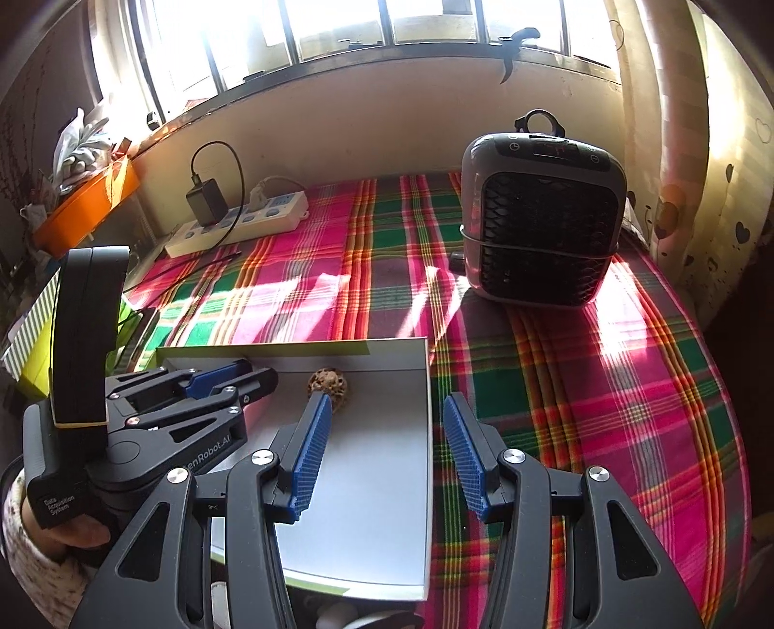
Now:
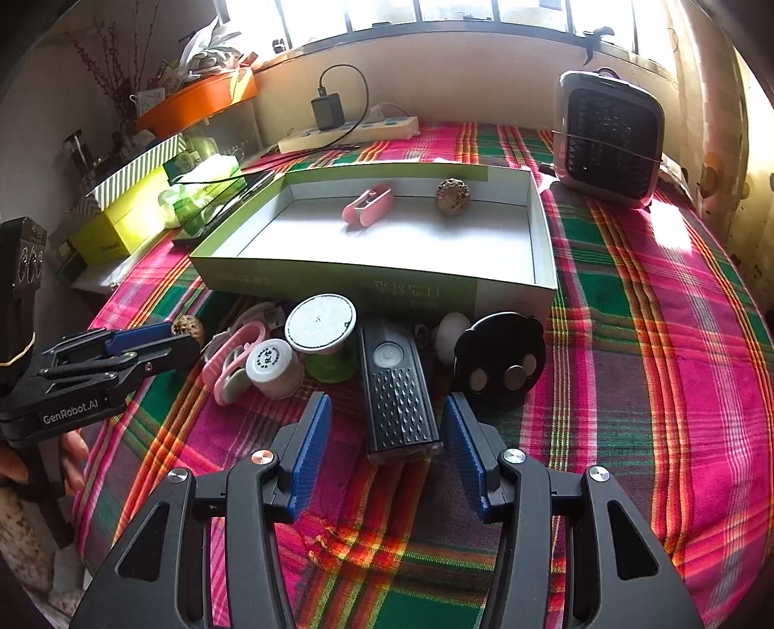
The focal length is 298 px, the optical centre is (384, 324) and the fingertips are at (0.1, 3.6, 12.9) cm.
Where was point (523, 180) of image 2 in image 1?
[416, 347]
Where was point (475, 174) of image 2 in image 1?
[355, 348]
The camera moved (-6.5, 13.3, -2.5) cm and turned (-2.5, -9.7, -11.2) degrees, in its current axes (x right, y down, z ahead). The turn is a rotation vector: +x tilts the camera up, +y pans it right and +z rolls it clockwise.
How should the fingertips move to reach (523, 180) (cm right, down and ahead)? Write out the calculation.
In image 1: (416, 347)
Lens distortion: too large to triangulate
Depth by eye: about 20.6 cm
Right of the camera: about 11.4 cm
Down from the camera: about -11.8 cm
Offset = (right, down, depth) - fingertips = (11.4, -11.8, 20.6) - (0.1, 3.6, 12.9) = (11.3, -15.4, 7.7) cm
If I closed now, would that point be between the fingertips? no
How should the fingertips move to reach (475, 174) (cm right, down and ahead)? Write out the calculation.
In image 1: (355, 348)
Lens distortion: too large to triangulate
Depth by eye: about 21.9 cm
Right of the camera: about 7.6 cm
Down from the camera: about -12.6 cm
Offset = (right, down, depth) - fingertips = (7.6, -12.6, 21.9) - (0.1, 3.6, 12.9) = (7.5, -16.2, 9.0) cm
If I closed now, would that point be between the fingertips? no
